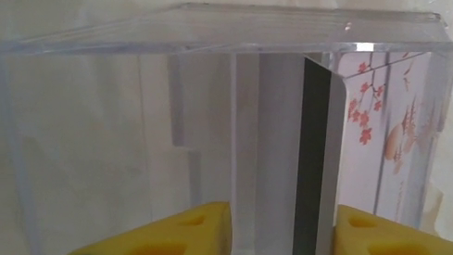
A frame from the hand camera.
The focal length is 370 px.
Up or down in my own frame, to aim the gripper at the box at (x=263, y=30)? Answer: Up
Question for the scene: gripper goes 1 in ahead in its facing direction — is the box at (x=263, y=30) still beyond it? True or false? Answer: True
